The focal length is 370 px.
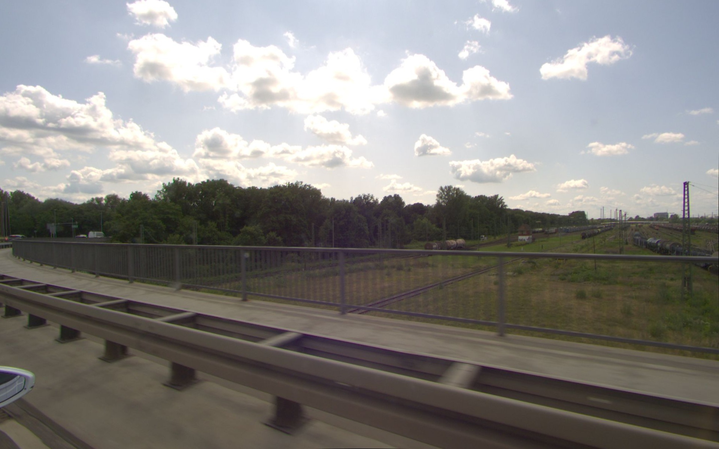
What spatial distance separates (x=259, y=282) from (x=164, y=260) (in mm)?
3579

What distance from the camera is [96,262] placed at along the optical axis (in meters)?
11.2

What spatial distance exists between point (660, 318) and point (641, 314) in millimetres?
1955

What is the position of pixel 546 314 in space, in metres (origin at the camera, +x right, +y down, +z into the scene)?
(20.19, 8.66, 39.70)

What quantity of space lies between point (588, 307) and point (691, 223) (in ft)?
52.0

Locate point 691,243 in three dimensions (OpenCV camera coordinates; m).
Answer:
(39.43, 1.41, 43.78)

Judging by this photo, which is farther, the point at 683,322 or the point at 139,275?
the point at 683,322

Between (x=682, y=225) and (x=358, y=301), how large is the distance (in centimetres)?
4047

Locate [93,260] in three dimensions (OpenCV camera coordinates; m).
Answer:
(-8.31, 0.89, 11.45)

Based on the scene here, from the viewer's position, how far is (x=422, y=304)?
45242mm

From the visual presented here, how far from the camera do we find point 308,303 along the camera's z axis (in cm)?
4762

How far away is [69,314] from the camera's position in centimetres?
416

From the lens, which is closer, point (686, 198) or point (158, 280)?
point (158, 280)

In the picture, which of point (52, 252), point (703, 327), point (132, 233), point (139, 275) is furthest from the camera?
point (132, 233)

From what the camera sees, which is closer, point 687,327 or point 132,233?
point 687,327

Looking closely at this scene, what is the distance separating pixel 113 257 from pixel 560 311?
43027 millimetres

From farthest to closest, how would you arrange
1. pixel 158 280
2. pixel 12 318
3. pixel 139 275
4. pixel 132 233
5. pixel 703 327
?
1. pixel 132 233
2. pixel 703 327
3. pixel 139 275
4. pixel 158 280
5. pixel 12 318

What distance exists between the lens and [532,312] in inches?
1617

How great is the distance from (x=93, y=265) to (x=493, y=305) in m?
42.0

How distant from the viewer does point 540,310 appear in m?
42.0

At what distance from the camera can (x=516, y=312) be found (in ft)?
135

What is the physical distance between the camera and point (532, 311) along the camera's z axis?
4169 centimetres

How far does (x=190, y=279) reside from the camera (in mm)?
8111
